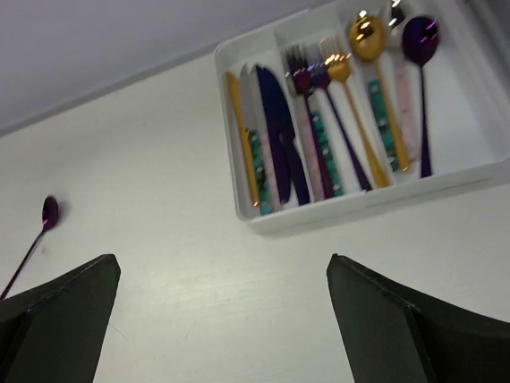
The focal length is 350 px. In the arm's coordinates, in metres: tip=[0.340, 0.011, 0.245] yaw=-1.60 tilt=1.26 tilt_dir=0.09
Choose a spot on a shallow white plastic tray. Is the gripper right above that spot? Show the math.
Shallow white plastic tray: pixel (467, 96)
Spot straight below the gripper: (308, 317)
Error right in the image ≈ 0.189 m
Error up in the image ≈ 0.220 m
Image right, in the arm's axes = (cos(yaw), sin(yaw)) = (cos(-1.60), sin(-1.60)) = (-0.029, -1.000)
Image up, in the arm's axes = (-sin(yaw), cos(yaw)) = (1.000, -0.029)
Move = error right × image right + error up × image up = 0.189 × (-0.029, -1.000) + 0.220 × (1.000, -0.029) = (0.215, -0.195) m
Goal = tip + move = (0.340, 0.011) + (0.215, -0.195) = (0.555, -0.184) m
Length of the move = √(0.215² + (-0.195)²) = 0.290 m
Lined up (within 0.02 m)? 0.290 ≥ 0.02, so no
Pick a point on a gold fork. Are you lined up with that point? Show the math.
Gold fork: pixel (335, 57)
Spot straight below the gripper: (308, 317)
Error right in the image ≈ 0.065 m
Error up in the image ≈ 0.308 m
Image right, in the arm's axes = (cos(yaw), sin(yaw)) = (cos(-1.60), sin(-1.60)) = (-0.029, -1.000)
Image up, in the arm's axes = (-sin(yaw), cos(yaw)) = (1.000, -0.029)
Move = error right × image right + error up × image up = 0.065 × (-0.029, -1.000) + 0.308 × (1.000, -0.029) = (0.306, -0.074) m
Goal = tip + move = (0.340, 0.011) + (0.306, -0.074) = (0.646, -0.063) m
Length of the move = √(0.306² + (-0.074)²) = 0.315 m
Lined up (within 0.02 m)? 0.315 ≥ 0.02, so no
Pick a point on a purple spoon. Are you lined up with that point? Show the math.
Purple spoon: pixel (421, 39)
Spot straight below the gripper: (308, 317)
Error right in the image ≈ 0.157 m
Error up in the image ≈ 0.294 m
Image right, in the arm's axes = (cos(yaw), sin(yaw)) = (cos(-1.60), sin(-1.60)) = (-0.029, -1.000)
Image up, in the arm's axes = (-sin(yaw), cos(yaw)) = (1.000, -0.029)
Move = error right × image right + error up × image up = 0.157 × (-0.029, -1.000) + 0.294 × (1.000, -0.029) = (0.289, -0.166) m
Goal = tip + move = (0.340, 0.011) + (0.289, -0.166) = (0.629, -0.155) m
Length of the move = √(0.289² + (-0.166)²) = 0.333 m
Lined up (within 0.02 m)? 0.333 ≥ 0.02, so no
